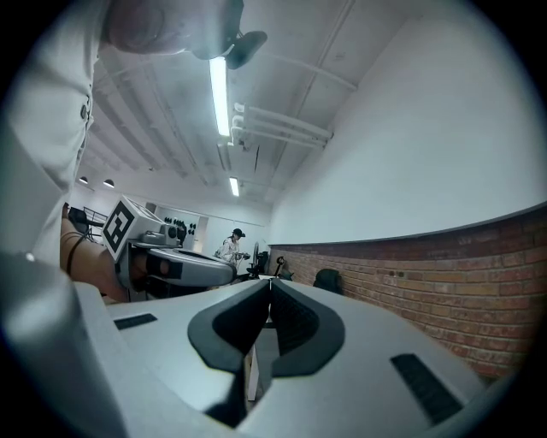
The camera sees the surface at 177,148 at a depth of 3031 mm.
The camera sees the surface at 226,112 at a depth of 1436 mm.
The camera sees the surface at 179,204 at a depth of 4618 mm.
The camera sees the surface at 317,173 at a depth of 1831 mm.
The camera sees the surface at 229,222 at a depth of 4896 mm.
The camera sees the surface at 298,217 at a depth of 2294 mm.
